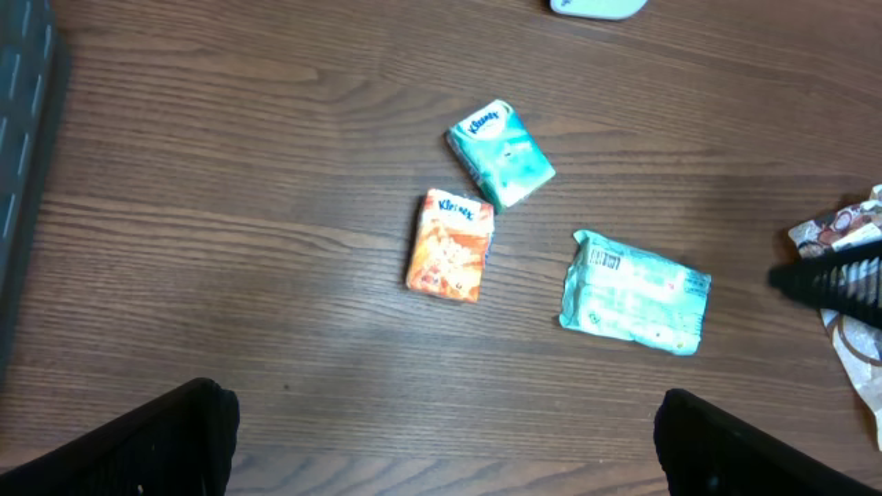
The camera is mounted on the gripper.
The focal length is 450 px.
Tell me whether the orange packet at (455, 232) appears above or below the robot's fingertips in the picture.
In the picture, the orange packet at (455, 232) is above the robot's fingertips.
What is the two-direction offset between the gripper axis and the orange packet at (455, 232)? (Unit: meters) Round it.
To line the gripper up with the orange packet at (455, 232) in its own frame, it should move 0.01 meters to the right and 0.06 meters down.
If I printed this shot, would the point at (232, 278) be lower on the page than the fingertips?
No.
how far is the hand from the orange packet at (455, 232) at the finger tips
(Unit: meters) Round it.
Distance from the claw tips to the orange packet at (455, 232) is estimated at 0.23 meters.
